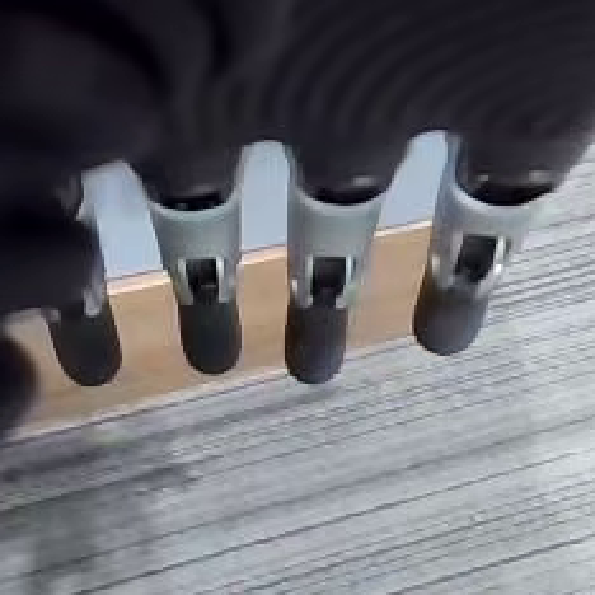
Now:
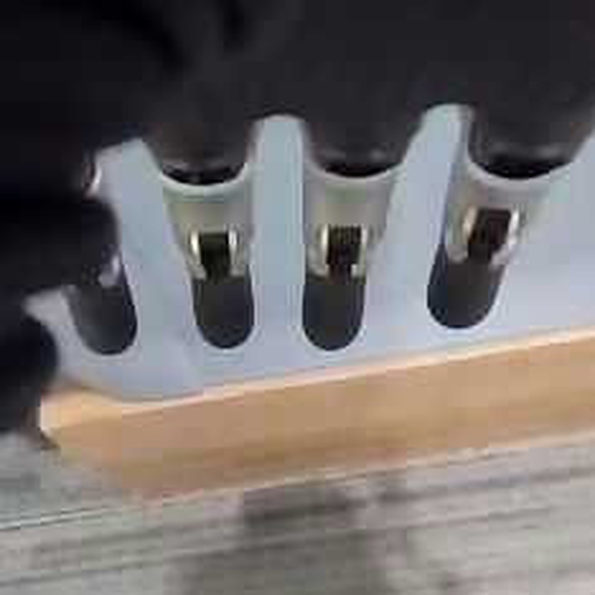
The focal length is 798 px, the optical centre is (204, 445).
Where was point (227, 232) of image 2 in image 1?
moved
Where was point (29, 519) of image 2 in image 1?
out of view
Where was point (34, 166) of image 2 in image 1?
on the gripper
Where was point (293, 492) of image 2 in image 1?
out of view
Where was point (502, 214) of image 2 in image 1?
on the gripper
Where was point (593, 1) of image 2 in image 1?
on the gripper
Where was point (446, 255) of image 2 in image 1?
on the gripper
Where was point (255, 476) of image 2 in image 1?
out of view
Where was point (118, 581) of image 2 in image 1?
out of view
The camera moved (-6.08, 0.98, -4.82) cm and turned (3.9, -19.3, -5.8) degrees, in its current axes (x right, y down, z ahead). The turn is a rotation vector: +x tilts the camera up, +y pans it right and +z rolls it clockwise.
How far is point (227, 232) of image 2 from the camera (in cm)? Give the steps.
Match in image 1: it moved, so can't triangulate
Depth ≈ 20.3 cm
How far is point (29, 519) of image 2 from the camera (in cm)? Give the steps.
Match in image 1: out of view, so can't triangulate
Depth ≈ 65.0 cm
